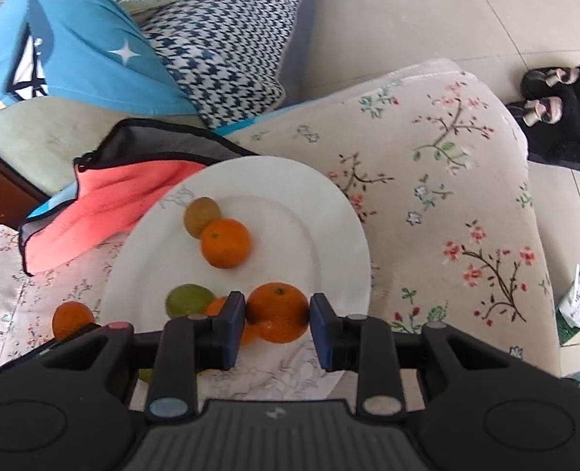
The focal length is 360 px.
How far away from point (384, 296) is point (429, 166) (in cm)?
8.8

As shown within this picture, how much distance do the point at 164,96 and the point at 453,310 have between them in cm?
31.9

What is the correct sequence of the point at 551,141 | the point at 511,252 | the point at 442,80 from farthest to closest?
the point at 551,141, the point at 442,80, the point at 511,252

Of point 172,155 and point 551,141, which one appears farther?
point 551,141

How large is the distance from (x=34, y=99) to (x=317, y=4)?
3.319 feet

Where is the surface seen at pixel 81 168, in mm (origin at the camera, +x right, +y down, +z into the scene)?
(-204, -64, 309)

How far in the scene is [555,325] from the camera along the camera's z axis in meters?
0.153

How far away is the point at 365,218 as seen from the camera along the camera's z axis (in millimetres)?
221

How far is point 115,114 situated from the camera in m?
0.325

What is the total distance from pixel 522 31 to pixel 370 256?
32.50 inches

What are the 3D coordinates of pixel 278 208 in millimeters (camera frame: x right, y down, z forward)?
(-8, -18, 240)

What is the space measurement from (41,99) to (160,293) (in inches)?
10.36

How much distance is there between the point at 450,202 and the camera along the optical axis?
200 mm

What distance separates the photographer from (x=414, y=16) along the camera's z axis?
2.634ft

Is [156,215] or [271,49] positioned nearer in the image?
[156,215]

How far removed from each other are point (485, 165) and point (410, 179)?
0.166 ft

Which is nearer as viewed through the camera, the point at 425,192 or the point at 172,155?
the point at 425,192

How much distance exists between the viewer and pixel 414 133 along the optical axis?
231 mm

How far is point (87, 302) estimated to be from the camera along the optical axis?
294mm

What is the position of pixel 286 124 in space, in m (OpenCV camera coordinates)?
(-0.002, -0.092, 0.292)

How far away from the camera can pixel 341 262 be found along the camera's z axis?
19.9cm

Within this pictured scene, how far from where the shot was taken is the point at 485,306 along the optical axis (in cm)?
16.6

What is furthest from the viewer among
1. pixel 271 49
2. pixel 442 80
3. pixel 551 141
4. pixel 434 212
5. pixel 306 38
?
pixel 306 38
